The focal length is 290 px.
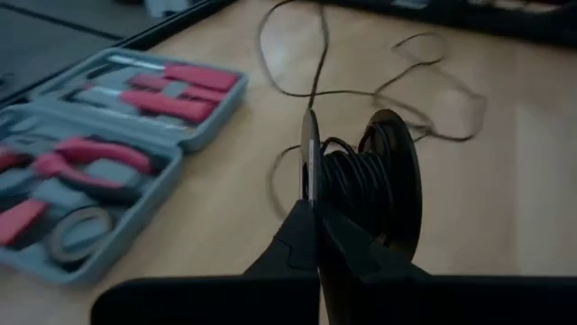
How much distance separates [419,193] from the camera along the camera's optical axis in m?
0.118

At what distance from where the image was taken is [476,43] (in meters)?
0.433

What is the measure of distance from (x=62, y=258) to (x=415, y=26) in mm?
536

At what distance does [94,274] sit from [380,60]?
39.1cm

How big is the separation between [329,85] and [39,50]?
2.674 m

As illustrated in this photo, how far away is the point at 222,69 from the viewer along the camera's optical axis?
0.330 m

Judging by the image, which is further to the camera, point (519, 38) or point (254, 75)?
point (519, 38)

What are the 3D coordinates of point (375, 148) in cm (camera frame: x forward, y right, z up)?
(13.7, 4.0, 0.8)

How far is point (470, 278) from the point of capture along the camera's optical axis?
0.118 ft

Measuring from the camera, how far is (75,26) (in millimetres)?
2397

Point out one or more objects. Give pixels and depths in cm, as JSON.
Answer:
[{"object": "round black disc", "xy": [389, 185], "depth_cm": 12.3}]

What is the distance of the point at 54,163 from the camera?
9.29 inches

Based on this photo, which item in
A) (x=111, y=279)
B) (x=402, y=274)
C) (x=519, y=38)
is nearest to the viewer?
(x=402, y=274)

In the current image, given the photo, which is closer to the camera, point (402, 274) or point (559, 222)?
point (402, 274)

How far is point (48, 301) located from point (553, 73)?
0.574 metres

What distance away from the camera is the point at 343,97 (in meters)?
0.339

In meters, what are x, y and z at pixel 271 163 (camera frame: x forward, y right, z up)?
(0.269, -0.017, 0.001)

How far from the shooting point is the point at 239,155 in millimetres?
276
